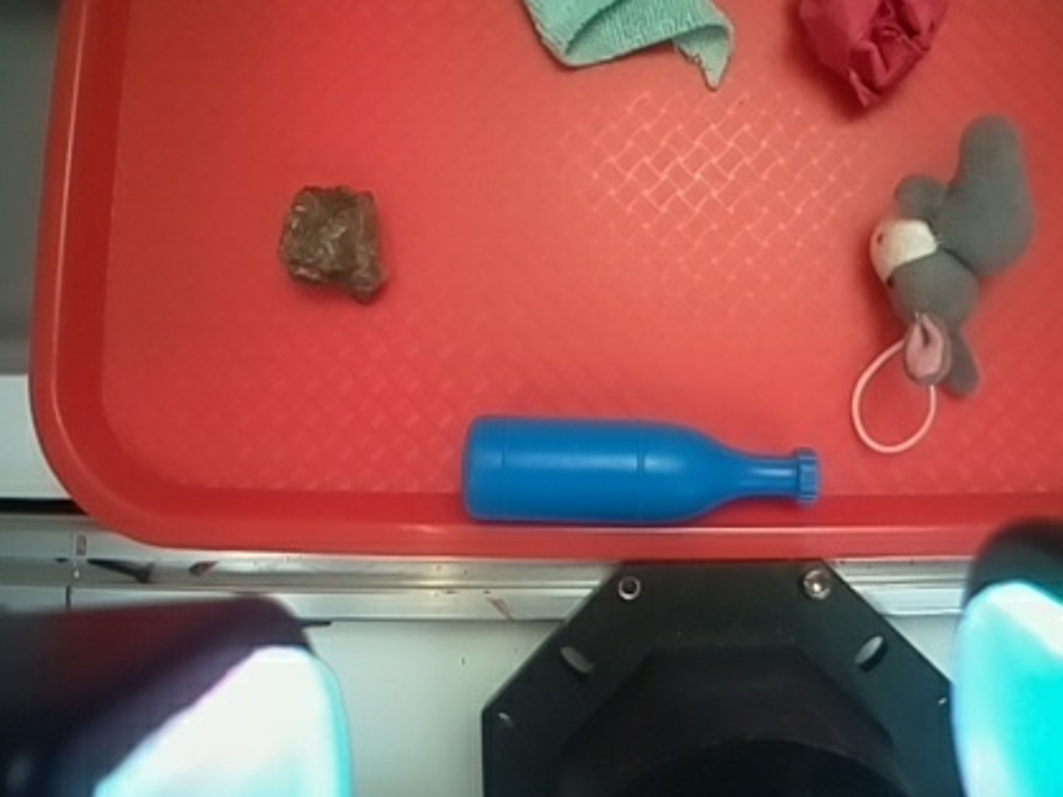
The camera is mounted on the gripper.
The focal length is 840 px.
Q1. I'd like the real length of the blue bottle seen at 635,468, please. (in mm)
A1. 112mm.

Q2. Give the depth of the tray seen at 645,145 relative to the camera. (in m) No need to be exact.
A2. 0.29m.

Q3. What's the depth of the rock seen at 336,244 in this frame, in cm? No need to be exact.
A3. 26cm.

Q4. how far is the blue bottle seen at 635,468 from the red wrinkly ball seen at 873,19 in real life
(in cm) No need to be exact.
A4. 16cm.

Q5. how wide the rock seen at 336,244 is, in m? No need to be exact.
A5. 0.03m.

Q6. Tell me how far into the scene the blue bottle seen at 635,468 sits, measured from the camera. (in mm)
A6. 259mm.

